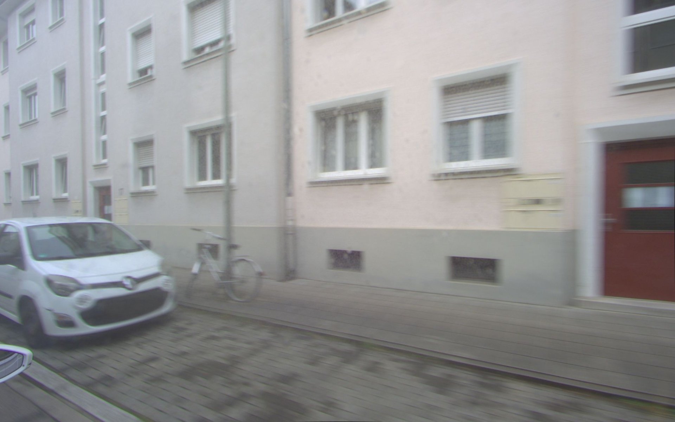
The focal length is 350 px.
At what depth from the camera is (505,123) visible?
5.55 metres

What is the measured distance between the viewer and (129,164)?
34.0 ft

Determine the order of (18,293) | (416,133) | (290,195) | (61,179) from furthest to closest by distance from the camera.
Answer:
1. (61,179)
2. (290,195)
3. (416,133)
4. (18,293)

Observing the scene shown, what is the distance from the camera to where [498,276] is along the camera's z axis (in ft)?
18.2

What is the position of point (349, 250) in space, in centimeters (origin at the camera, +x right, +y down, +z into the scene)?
(24, 64, 688)

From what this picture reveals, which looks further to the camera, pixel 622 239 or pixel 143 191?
pixel 143 191

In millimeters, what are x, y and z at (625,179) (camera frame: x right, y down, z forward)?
(4036, -510, 4847)

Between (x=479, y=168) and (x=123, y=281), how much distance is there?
5.28 m

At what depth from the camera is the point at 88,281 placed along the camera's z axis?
4039 millimetres

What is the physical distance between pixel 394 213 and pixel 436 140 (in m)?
1.44

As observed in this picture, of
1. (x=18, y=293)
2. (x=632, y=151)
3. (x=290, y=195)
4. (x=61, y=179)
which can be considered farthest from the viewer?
(x=61, y=179)

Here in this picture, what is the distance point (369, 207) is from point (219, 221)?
12.6ft

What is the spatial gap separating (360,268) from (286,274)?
1.67 m

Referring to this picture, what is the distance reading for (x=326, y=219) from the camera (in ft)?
23.3

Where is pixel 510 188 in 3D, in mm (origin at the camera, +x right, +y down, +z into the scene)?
(2665, -424, 5320)

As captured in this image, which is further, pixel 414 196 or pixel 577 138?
pixel 414 196

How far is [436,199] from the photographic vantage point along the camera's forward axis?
592 cm

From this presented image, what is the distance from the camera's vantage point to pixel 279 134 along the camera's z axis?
24.1ft

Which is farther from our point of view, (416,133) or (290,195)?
(290,195)

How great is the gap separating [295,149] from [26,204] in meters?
14.3

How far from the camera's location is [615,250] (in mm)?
4913

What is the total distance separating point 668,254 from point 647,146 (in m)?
1.42

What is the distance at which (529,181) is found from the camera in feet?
17.0
